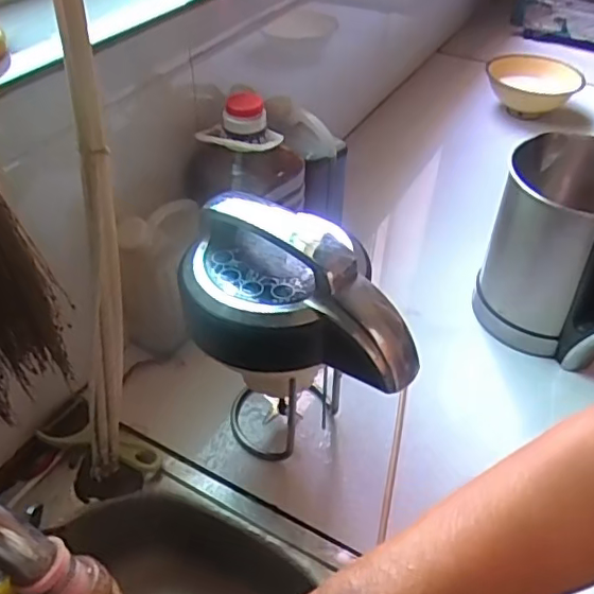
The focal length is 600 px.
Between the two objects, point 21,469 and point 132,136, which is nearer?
point 21,469

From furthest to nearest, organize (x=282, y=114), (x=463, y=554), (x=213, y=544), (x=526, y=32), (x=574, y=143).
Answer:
(x=526, y=32), (x=282, y=114), (x=574, y=143), (x=213, y=544), (x=463, y=554)

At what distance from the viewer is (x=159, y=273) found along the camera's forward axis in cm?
64.6

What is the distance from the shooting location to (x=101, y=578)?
0.321 m

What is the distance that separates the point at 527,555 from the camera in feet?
1.023

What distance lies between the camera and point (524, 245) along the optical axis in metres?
0.681

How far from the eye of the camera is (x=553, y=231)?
2.116 ft

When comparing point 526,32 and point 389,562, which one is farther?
point 526,32

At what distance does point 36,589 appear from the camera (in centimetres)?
29.4

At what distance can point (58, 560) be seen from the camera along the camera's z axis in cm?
30.3

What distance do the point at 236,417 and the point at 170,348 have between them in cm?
12.1

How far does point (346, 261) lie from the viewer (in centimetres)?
48.2

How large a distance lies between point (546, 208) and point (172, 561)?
53.2 cm

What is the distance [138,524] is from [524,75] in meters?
1.058

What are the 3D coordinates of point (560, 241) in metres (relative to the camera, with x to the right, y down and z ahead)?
(0.281, -0.059, 0.644)

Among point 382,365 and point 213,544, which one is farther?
point 213,544

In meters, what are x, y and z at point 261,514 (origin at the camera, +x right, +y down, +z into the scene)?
(-0.034, 0.211, 0.586)

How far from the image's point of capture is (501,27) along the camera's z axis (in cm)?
155.4

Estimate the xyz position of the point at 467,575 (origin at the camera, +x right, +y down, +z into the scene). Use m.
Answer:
(0.087, 0.143, 0.310)

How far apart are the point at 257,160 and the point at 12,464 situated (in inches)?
16.15

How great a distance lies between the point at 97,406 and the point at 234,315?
191 mm

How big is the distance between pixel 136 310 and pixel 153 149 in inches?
8.39

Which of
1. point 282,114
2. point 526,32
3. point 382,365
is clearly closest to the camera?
point 382,365
